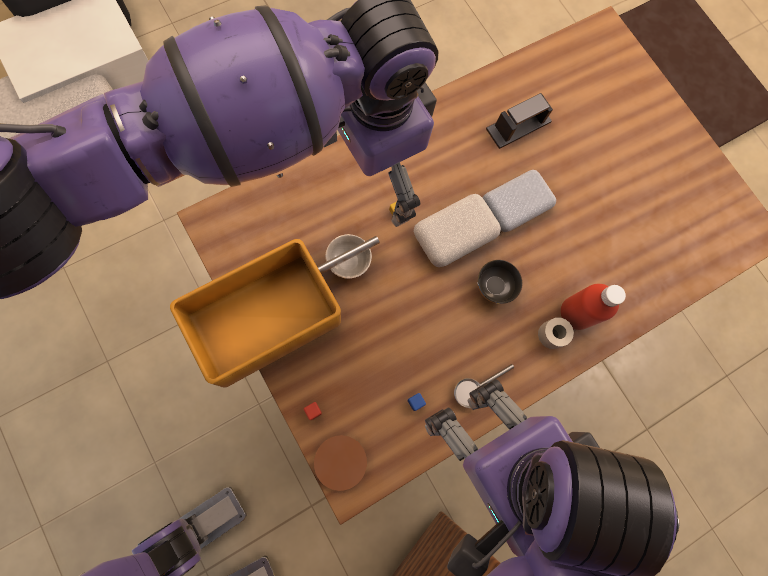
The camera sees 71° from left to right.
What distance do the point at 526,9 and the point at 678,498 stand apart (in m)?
1.706

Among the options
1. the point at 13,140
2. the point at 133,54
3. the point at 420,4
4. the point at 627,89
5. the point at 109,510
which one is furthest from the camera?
the point at 420,4

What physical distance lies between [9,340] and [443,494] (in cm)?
131.6

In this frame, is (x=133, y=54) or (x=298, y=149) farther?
(x=133, y=54)

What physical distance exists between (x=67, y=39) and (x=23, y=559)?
1432 millimetres

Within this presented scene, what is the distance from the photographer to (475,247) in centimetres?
91.9

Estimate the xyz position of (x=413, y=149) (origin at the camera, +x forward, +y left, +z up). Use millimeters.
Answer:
(570, -31, 147)

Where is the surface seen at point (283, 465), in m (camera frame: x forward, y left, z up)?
(1.514, 0.283, -0.499)

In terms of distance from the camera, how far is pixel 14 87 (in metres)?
1.497

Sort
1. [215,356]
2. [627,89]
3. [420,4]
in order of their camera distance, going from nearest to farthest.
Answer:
[215,356] < [627,89] < [420,4]

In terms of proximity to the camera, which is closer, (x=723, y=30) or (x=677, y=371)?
(x=677, y=371)

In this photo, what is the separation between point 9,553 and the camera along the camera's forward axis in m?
1.411

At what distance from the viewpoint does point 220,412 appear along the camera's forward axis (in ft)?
5.041

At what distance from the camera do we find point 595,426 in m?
1.604

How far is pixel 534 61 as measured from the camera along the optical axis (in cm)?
105.0

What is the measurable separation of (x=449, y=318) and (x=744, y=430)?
1278 millimetres

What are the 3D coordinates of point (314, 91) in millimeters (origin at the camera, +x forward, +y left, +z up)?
(403, 52, 147)

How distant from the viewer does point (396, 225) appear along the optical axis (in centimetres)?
67.5

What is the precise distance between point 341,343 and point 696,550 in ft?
4.384

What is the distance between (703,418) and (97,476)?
1.765m

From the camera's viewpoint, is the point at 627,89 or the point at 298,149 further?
the point at 627,89

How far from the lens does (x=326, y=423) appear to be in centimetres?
85.5

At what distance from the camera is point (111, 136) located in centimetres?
38.8
